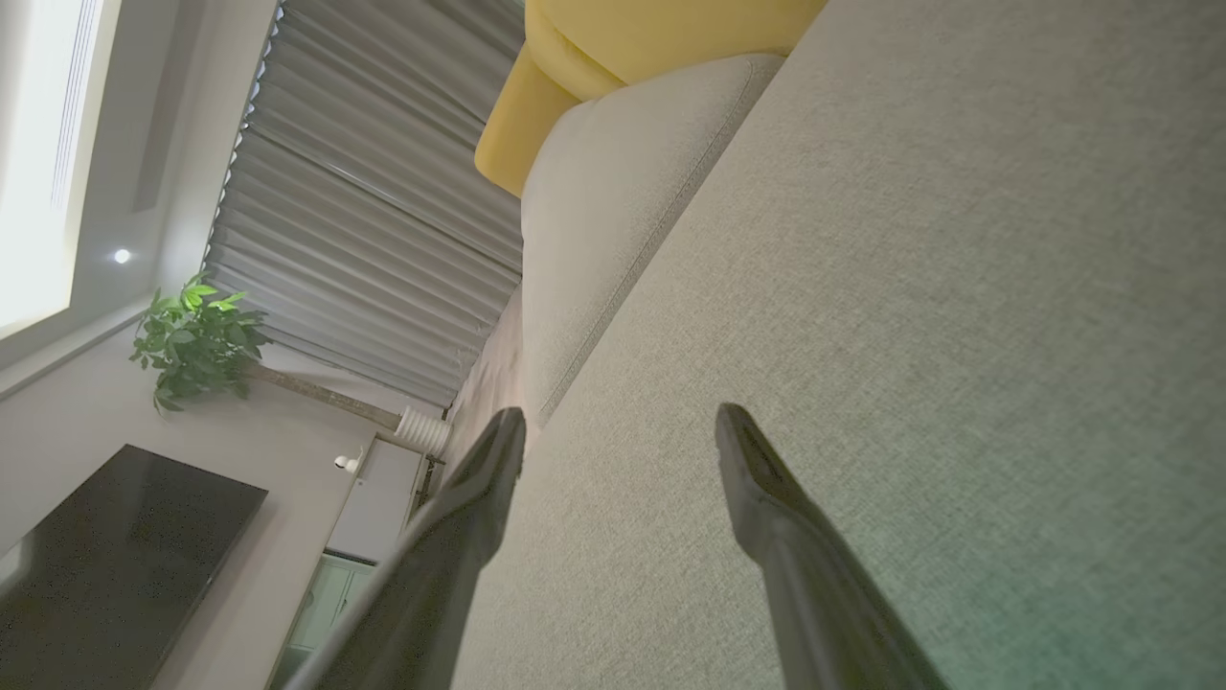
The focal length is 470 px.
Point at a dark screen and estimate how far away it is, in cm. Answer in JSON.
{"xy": [104, 566], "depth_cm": 189.7}
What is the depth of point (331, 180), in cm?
325.1
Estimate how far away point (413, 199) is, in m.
3.39
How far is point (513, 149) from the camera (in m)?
2.58
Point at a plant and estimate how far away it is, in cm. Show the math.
Location: (192, 341)
Edges: (172, 410), (220, 293)
Span in the image = √((220 − 172)² + (410 − 293)²) = 126 px
Real span ≈ 77.1 cm
Depth = focal length × real span ÷ span in the image = 470 × 77.1 ÷ 126 = 287.6 cm
